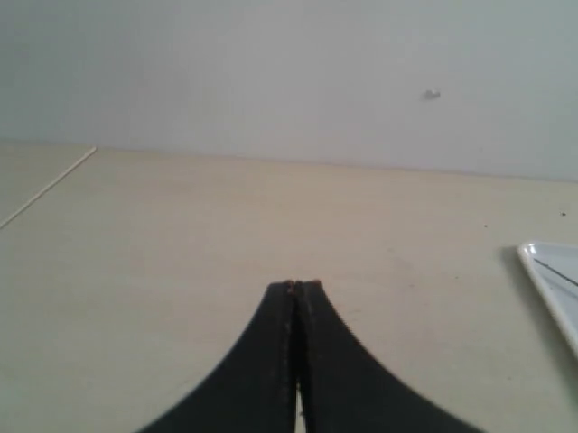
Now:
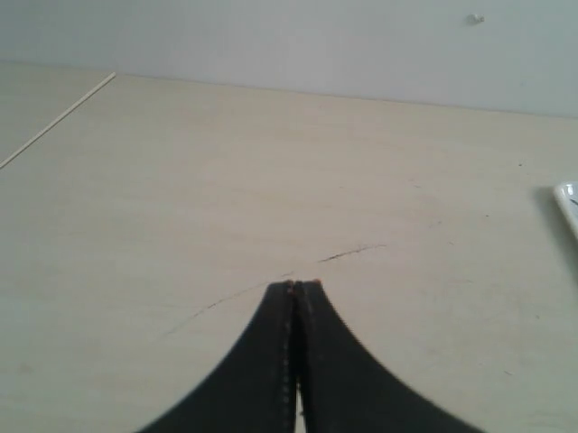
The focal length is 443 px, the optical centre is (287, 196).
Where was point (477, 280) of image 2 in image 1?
[451, 343]
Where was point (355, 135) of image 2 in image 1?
[329, 202]
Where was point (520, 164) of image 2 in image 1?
[485, 225]
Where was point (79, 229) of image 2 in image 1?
[59, 310]
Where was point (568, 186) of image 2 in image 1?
[530, 245]
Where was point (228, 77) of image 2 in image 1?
[206, 149]
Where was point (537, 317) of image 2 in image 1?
[510, 378]
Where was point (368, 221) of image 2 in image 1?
[344, 288]
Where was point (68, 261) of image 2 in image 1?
[47, 343]
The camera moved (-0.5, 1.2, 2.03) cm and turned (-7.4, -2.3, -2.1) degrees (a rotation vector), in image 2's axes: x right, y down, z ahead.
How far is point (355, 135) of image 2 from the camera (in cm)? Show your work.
Same point in image 1: (329, 202)
Lens distortion: small
Corrected for the turn = (329, 202) rotated by (7.4, 2.3, 2.1) degrees = (348, 146)
Disparity in y = 146 - 135 = 11 px
Pixels from centre = 146 - 196 = -50 px
Depth = (focal length * move down - pixels from centre * move ahead) / disparity = (443 * 1.2 - (-50) * 2.03) / 11 = (531.6 - (-101.5)) / 11 = 633.1 / 11 = 57.6 cm
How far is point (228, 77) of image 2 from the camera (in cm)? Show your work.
Same point in image 1: (206, 149)
Lens distortion: small
Corrected for the turn = (206, 149) rotated by (7.4, 2.3, 2.1) degrees = (226, 88)
Disparity in y = 88 - 77 = 11 px
Pixels from centre = 88 - 196 = -108 px
Depth = (focal length * move down - pixels from centre * move ahead) / disparity = (443 * 1.2 - (-108) * 2.03) / 11 = (531.6 - (-219.24)) / 11 = 750.84 / 11 = 68.3 cm
